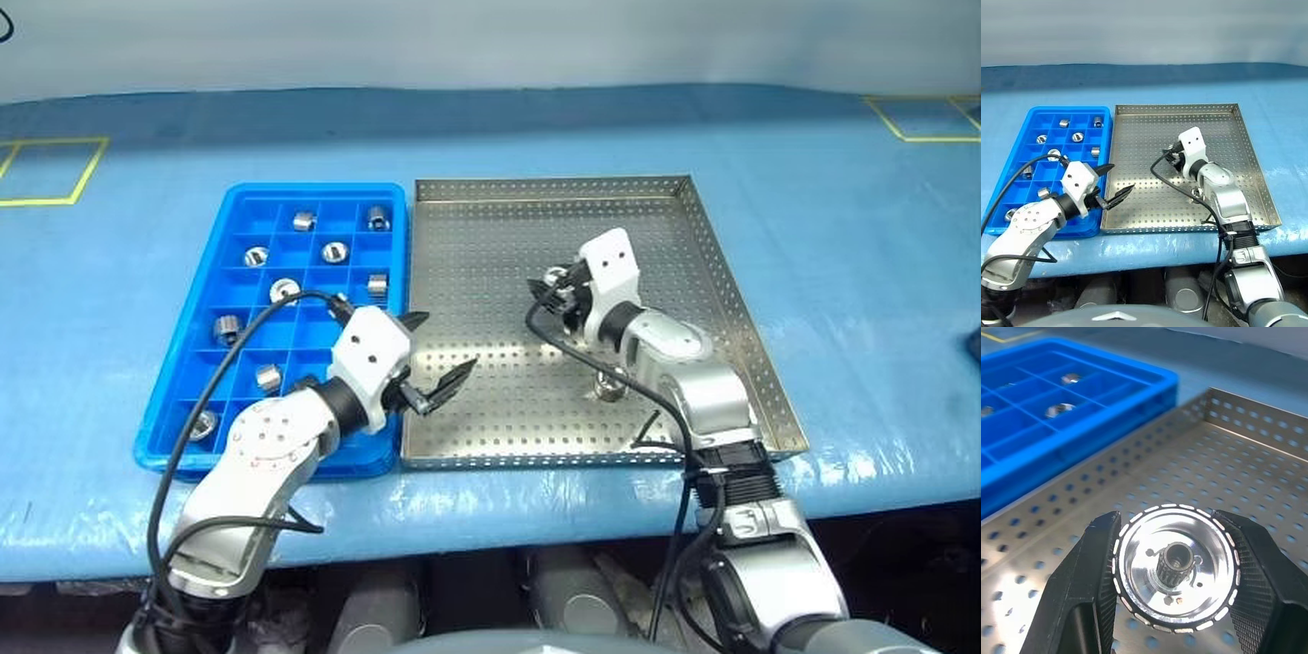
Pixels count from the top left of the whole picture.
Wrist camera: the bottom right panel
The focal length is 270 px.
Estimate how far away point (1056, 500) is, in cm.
21.1
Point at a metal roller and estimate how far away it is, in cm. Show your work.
Location: (1176, 572)
Edges: (1176, 504), (1176, 632)
Size in the image = 632 − 504 = 128 px
Physical size ≈ 3.8 cm
Distance from the camera = focal length × physical size ÷ size in the image = 270 × 3.8 ÷ 128 = 8.0 cm
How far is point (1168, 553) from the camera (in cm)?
8.0
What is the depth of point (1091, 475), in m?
0.229
